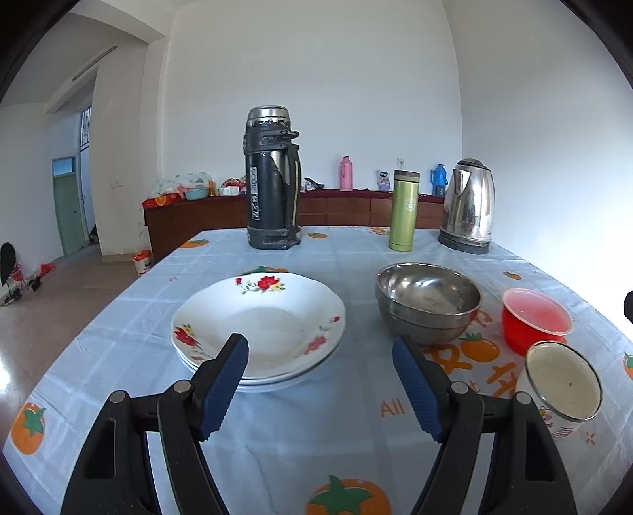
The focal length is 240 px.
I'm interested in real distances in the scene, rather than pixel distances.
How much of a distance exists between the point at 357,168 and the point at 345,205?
1.761 ft

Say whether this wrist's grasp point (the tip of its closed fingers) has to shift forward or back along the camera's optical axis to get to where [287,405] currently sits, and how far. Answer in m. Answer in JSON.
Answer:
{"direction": "forward", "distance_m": 0.052}

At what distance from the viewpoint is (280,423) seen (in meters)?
0.164

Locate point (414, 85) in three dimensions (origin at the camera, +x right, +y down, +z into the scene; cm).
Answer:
(106.9, -211.1, 198.5)

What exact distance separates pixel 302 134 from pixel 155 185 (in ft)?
5.892

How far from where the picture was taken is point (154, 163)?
90.30 inches

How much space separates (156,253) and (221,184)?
3.608ft

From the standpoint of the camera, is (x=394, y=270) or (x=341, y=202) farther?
(x=341, y=202)

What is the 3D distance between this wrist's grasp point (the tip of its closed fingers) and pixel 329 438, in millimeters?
92

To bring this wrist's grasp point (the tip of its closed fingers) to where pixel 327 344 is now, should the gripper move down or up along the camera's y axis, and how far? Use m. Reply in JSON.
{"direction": "down", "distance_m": 0.025}

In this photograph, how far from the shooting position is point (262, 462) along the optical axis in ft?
0.429

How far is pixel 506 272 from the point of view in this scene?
437 mm

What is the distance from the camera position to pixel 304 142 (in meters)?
2.309

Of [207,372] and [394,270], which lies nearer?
[207,372]

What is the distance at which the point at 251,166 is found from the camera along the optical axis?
1.605ft

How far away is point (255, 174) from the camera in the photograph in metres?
0.488

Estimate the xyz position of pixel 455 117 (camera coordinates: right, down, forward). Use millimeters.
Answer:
(1602, -1837, 2098)

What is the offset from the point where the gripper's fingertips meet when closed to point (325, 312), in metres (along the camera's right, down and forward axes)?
(0.006, 0.006, 0.124)

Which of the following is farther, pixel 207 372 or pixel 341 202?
pixel 341 202

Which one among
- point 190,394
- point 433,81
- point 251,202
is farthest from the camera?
point 433,81

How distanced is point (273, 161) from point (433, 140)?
2.579 m

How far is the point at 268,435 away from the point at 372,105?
281.9cm

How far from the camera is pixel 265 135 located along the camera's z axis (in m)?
0.450

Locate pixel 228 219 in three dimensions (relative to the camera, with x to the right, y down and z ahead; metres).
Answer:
(-0.899, -0.531, 2.247)

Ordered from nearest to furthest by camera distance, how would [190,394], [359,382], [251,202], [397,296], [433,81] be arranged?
[190,394], [359,382], [397,296], [251,202], [433,81]

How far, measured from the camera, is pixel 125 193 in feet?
7.951

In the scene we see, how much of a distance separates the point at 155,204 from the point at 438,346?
2.757 meters
